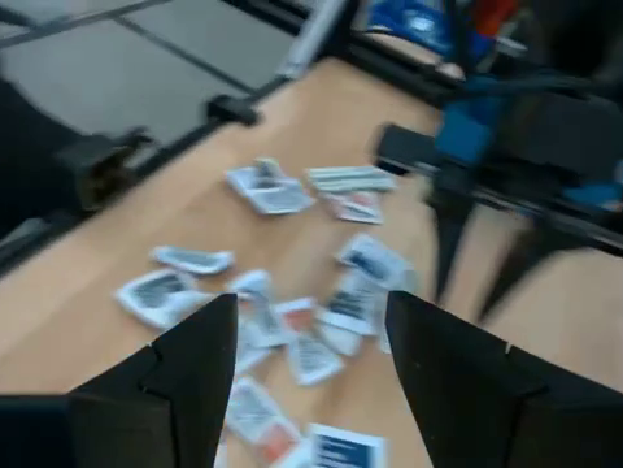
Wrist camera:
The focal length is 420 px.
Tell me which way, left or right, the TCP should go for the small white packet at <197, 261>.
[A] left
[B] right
A
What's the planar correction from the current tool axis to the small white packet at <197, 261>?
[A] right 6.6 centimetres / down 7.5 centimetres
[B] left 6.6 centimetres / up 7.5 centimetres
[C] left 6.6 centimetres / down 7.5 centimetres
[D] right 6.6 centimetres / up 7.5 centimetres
C
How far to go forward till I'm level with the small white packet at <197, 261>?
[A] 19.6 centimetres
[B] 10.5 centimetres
A
